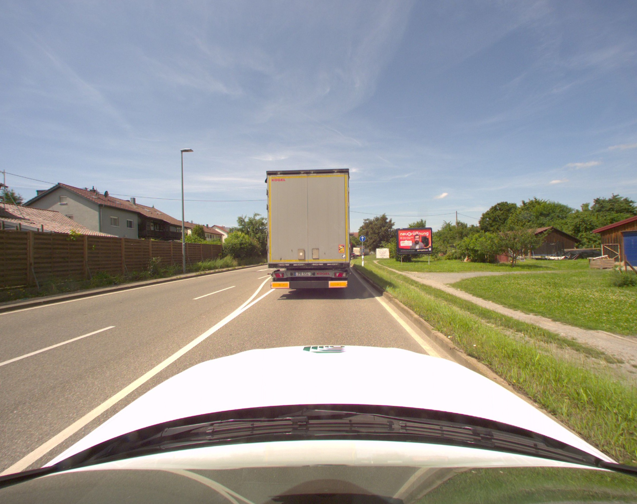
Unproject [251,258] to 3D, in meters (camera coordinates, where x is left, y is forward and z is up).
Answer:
(7.35, 27.91, -0.68)

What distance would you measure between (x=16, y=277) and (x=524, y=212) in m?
68.0

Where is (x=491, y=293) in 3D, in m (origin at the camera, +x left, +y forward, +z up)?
(-6.86, 10.07, -1.61)

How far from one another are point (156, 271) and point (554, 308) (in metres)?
17.0

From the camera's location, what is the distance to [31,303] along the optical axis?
7.35 m

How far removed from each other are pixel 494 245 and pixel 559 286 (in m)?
14.0

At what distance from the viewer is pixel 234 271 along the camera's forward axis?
63.9ft

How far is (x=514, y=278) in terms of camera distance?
1407 centimetres

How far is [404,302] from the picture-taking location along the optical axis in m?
6.51

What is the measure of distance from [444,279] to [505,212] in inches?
2343

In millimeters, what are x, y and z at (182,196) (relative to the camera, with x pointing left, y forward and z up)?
(8895, 16730, 3595)

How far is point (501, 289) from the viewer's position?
10842 mm

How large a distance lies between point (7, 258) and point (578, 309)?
55.9 ft

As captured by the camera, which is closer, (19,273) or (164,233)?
(19,273)

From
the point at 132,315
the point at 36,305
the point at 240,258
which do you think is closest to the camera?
the point at 132,315

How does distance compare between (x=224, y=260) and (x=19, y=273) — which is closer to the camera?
(x=19, y=273)

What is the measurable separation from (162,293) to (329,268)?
20.8 ft

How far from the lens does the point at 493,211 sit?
62587mm

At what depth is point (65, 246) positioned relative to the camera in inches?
380

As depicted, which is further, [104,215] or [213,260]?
[104,215]

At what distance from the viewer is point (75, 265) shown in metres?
10.1

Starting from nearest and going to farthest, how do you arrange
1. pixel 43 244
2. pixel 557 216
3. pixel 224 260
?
pixel 43 244 → pixel 224 260 → pixel 557 216

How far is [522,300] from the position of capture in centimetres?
859
